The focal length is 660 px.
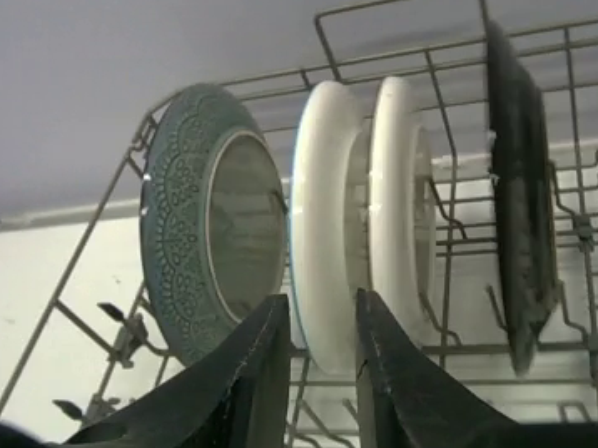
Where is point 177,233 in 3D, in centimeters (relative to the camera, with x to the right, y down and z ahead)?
(-7.2, 0.5, 40.1)

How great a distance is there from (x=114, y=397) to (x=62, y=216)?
0.966 feet

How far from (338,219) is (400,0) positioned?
0.21m

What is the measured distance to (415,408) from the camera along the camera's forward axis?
0.08 m

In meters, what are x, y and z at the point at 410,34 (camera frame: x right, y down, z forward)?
(0.090, -0.154, 0.530)

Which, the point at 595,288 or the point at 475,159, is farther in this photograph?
the point at 475,159

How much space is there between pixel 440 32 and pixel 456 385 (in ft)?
1.56

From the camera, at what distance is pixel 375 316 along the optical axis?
12.3 cm

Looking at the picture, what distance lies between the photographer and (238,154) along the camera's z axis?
0.46m

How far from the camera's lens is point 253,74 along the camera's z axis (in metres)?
0.59

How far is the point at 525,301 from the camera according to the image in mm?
315

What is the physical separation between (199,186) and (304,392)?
200 millimetres

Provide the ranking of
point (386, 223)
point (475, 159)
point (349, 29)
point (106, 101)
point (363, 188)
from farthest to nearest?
point (106, 101) > point (475, 159) > point (349, 29) > point (363, 188) > point (386, 223)

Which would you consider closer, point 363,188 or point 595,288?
point 363,188

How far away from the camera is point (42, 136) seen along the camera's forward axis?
734mm

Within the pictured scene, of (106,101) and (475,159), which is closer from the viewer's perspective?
(475,159)

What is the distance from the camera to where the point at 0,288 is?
772 millimetres

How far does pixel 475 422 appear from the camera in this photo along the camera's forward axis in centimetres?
7.8

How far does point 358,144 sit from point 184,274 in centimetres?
13.2

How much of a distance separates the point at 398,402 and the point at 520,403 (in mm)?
403

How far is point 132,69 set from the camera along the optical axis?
0.63m

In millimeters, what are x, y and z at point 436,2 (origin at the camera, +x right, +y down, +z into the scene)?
(107, -171, 503)

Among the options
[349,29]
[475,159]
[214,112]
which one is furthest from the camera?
[475,159]
